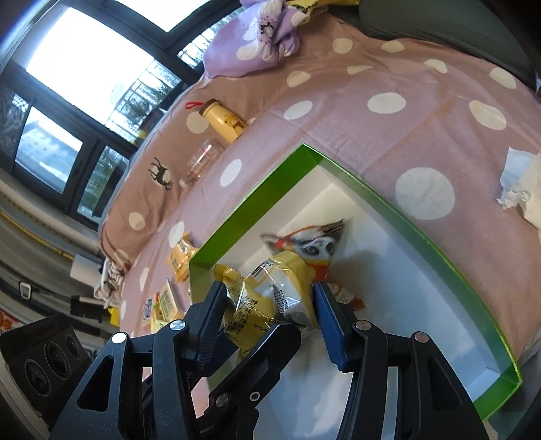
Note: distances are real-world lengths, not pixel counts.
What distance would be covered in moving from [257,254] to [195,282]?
9.0 centimetres

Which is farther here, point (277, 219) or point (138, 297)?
point (138, 297)

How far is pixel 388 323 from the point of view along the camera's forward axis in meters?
0.143

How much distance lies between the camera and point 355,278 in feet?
0.593

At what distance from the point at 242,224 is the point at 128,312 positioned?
574 millimetres

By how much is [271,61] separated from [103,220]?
2.642 ft

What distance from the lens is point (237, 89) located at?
47.0 cm

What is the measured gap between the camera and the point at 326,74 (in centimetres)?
40.4

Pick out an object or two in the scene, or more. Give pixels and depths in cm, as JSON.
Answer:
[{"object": "animal-face packet", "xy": [311, 246], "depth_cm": 15.3}, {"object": "yellow crinkled snack bag", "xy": [270, 298], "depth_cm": 11.3}]

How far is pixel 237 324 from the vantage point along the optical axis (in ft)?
0.369

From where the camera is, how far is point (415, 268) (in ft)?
0.480

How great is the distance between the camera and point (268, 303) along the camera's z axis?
0.112 m

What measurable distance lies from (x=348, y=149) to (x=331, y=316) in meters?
0.248

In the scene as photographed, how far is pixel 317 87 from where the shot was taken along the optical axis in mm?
391

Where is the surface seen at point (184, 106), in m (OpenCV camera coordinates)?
(-0.249, -0.370, 0.502)

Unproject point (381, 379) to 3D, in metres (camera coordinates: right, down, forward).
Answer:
(0.035, 0.046, 0.045)

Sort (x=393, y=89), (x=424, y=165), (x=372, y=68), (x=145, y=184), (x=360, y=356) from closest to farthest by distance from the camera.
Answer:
(x=360, y=356) → (x=424, y=165) → (x=393, y=89) → (x=372, y=68) → (x=145, y=184)

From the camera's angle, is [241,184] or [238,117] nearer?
[241,184]
